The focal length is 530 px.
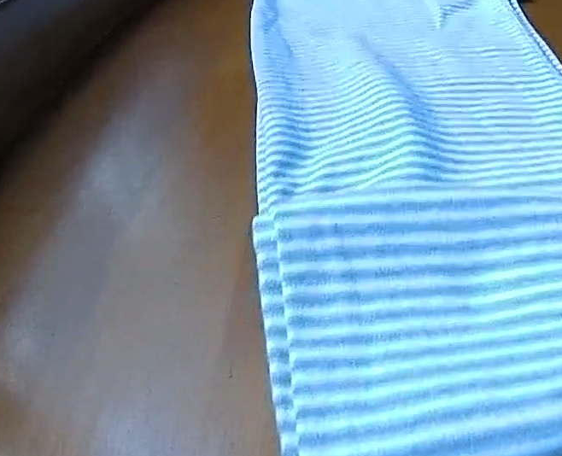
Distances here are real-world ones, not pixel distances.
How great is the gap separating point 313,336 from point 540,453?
8.6 centimetres

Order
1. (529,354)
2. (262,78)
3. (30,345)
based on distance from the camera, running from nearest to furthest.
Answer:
(529,354) → (30,345) → (262,78)

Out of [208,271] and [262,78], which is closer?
[208,271]

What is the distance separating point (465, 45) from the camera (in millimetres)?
377

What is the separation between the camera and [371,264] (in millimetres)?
196

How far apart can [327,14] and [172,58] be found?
0.140m

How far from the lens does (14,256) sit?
29.5 cm

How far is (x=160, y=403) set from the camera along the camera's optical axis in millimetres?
204

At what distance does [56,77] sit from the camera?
19.15 inches

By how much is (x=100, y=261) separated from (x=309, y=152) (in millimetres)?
129

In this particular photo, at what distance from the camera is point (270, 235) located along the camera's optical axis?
0.208 metres

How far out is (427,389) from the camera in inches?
6.21

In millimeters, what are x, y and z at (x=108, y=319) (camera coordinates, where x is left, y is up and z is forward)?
(84, -40, 242)

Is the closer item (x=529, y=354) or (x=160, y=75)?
(x=529, y=354)

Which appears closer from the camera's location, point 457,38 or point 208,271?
point 208,271

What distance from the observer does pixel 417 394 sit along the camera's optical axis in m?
0.157

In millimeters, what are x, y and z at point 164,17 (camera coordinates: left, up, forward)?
(136, 240, 550)

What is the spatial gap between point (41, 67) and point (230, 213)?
0.328m

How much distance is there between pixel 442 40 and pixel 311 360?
1.027 ft

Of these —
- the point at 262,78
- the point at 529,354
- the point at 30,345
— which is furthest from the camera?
the point at 262,78

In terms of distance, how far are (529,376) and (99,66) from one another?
1.545 ft

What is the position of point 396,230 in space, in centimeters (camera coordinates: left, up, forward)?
(-4.5, 0.0, 20.5)

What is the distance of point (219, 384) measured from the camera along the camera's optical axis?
20.5 centimetres
